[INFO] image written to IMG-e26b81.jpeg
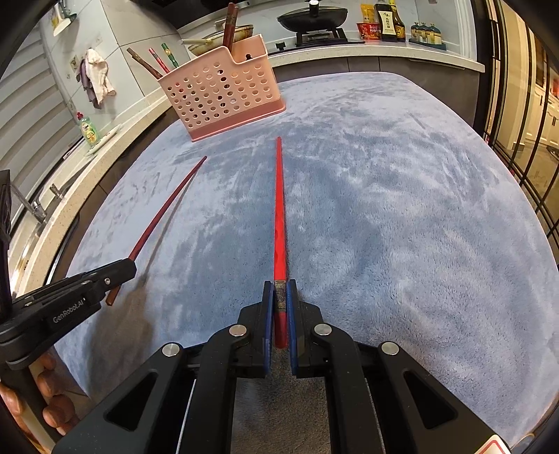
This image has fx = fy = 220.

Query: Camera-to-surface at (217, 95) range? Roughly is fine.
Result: Around 11 in.
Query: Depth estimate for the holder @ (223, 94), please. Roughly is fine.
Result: Around 11 in.
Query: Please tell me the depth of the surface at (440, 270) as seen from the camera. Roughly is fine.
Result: Around 4 in.
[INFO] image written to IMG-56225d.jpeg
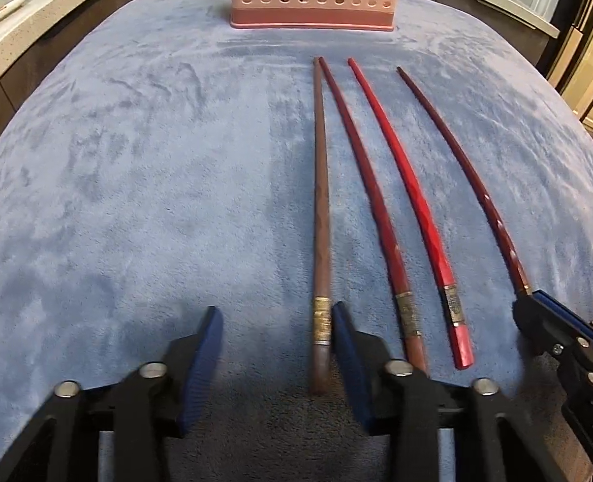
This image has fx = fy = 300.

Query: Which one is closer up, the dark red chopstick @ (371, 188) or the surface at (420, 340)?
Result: The surface at (420, 340).
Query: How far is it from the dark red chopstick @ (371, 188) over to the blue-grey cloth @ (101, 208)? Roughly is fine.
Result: Around 6 in.
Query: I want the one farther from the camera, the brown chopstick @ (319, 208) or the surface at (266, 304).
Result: The brown chopstick @ (319, 208).
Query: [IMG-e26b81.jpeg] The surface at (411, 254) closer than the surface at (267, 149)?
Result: Yes.
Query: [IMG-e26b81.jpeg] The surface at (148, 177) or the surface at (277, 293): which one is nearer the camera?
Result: The surface at (277, 293).
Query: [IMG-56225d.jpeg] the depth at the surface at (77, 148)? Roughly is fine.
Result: Around 6 in.
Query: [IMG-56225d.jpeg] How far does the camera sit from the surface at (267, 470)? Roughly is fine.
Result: Around 4 in.
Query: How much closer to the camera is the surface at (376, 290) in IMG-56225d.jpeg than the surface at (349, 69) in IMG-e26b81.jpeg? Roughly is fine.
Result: 18 in.
